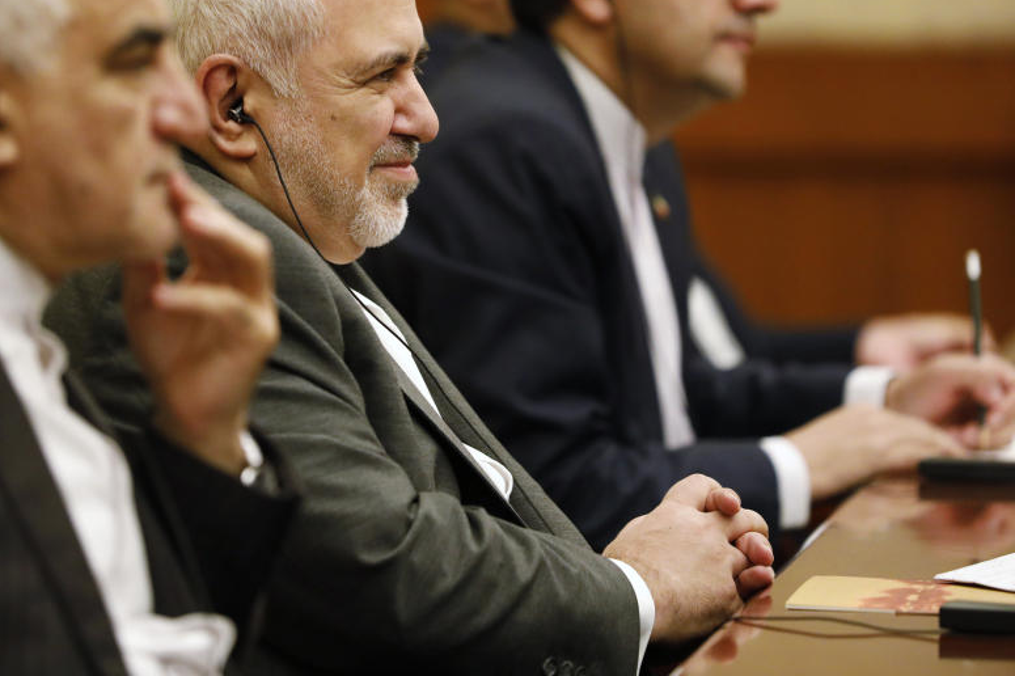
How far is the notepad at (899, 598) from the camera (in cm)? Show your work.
Edge pixels: (794, 592), (1014, 601)
Real size across the line of sight: about 12.6 cm
Size in pixels = sqrt((1014 - 794)^2 + (601 - 592)^2) = 220 px
Focal length: about 7170 px
Depth = focal length * real size / size in pixels = 7170 * 12.6 / 220 = 410.6 cm
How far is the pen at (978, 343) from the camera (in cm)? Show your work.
Edge pixels: (976, 249), (981, 427)
Real size across the line of sight: about 11.6 cm
Size in pixels = sqrt((981 - 976)^2 + (427 - 249)^2) = 178 px
Depth = focal length * real size / size in pixels = 7170 * 11.6 / 178 = 467.3 cm
